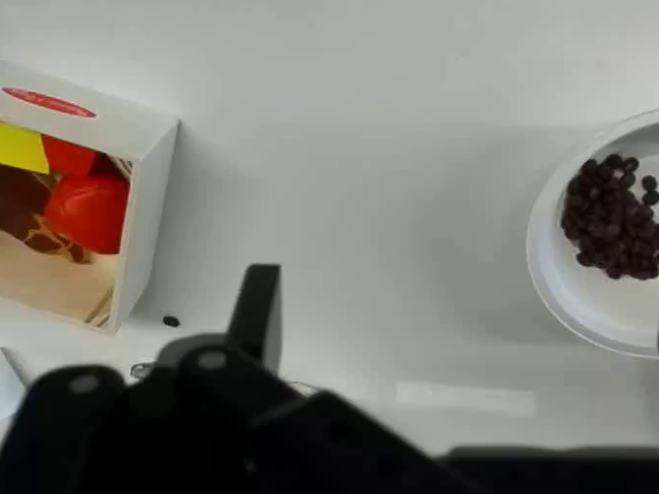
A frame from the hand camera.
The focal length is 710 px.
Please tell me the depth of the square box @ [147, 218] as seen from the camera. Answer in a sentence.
The square box @ [147, 218] has a depth from the camera of 440 mm.
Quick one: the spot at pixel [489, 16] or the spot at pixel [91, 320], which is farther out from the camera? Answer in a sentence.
Comparing the spot at pixel [489, 16] and the spot at pixel [91, 320], the more distant object is the spot at pixel [91, 320].
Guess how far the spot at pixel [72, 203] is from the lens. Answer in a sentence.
In camera coordinates, the spot at pixel [72, 203] has a depth of 416 mm.
